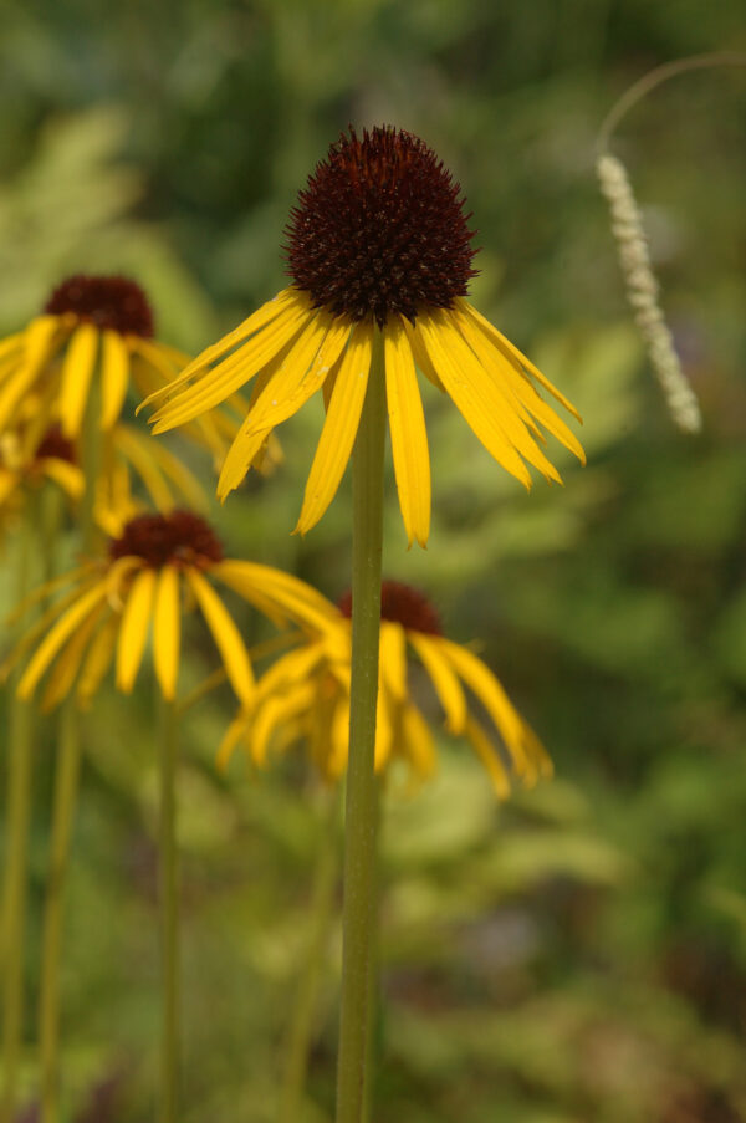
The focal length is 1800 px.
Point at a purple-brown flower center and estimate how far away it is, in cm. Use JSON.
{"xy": [381, 230], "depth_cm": 30.0}
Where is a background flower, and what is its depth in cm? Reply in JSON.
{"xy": [400, 718], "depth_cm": 44.1}
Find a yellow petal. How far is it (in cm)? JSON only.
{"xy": [408, 433], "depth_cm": 28.1}
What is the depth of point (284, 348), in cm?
29.9
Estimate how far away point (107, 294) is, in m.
0.427
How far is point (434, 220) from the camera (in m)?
0.307
